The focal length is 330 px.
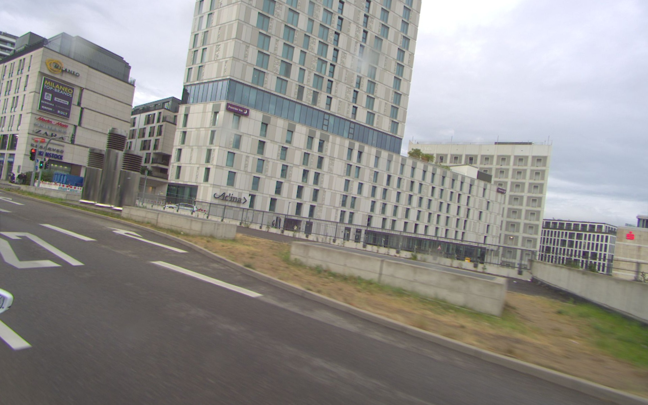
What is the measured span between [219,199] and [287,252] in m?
43.0

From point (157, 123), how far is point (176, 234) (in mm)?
73027

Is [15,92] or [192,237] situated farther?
[15,92]

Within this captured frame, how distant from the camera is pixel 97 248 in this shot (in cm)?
777

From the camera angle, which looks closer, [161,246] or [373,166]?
[161,246]

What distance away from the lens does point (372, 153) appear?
66354 millimetres

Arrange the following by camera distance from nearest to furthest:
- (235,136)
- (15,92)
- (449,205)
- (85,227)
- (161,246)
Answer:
(161,246) < (85,227) < (235,136) < (15,92) < (449,205)

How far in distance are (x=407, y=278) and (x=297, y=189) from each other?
50965mm

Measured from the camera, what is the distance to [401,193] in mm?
70764

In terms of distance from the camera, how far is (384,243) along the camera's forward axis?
19.1m

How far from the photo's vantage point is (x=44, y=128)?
5431 centimetres

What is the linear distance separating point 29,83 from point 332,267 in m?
69.7

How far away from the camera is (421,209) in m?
74.0

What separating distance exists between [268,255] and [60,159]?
6352 cm

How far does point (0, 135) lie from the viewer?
6040 cm

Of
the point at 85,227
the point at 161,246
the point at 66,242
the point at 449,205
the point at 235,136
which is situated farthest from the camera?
the point at 449,205

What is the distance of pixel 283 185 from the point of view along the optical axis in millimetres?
56937

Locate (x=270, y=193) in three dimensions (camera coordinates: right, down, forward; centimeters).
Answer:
(-923, -293, 5573)

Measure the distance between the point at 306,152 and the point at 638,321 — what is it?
5402cm

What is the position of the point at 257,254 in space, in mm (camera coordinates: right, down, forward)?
(-2057, 1260, 10032)

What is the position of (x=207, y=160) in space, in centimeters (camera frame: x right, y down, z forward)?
(-1874, -778, 5295)

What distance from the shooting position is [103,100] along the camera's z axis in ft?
200

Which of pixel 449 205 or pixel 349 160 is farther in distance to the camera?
pixel 449 205
